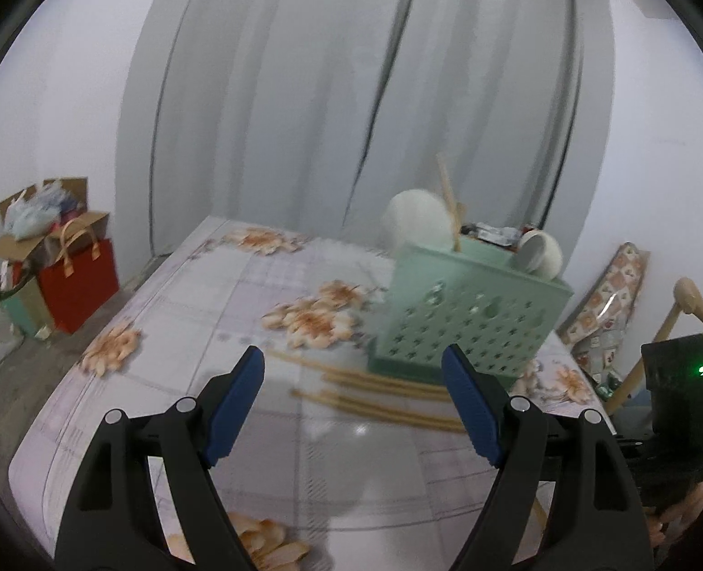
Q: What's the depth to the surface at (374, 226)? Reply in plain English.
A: The z-distance from the camera to the surface at (374, 226) is 1.235 m.
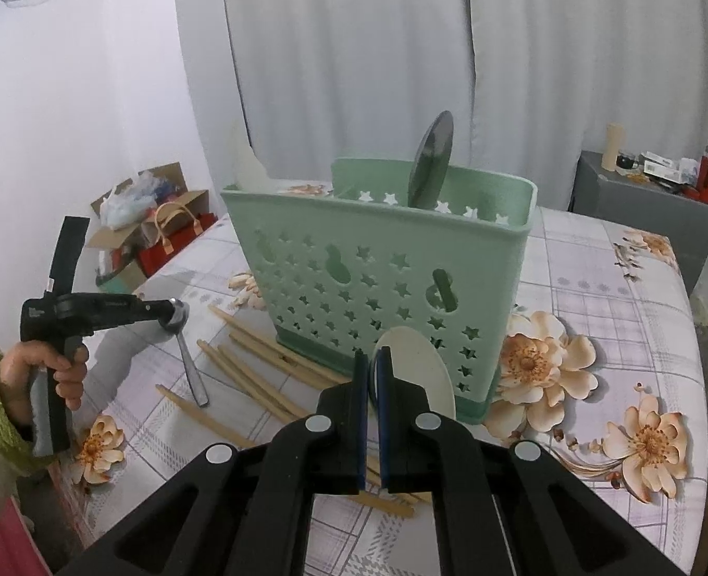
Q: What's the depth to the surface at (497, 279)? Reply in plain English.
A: The z-distance from the camera to the surface at (497, 279) is 0.119 m.
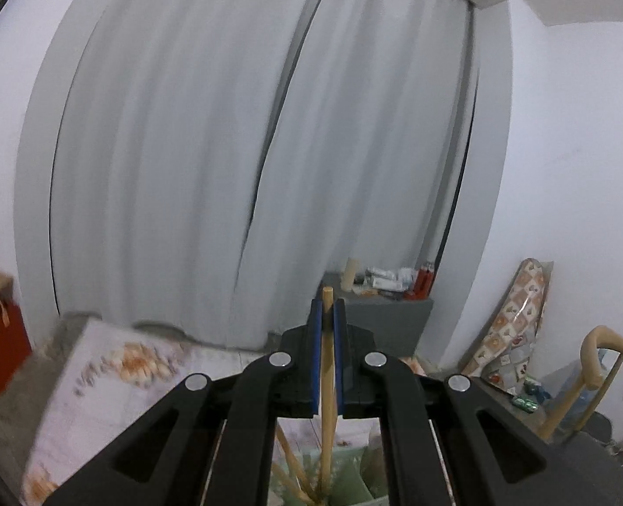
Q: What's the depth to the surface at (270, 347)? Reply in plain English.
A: The z-distance from the camera to the surface at (270, 347) is 1.330 m.
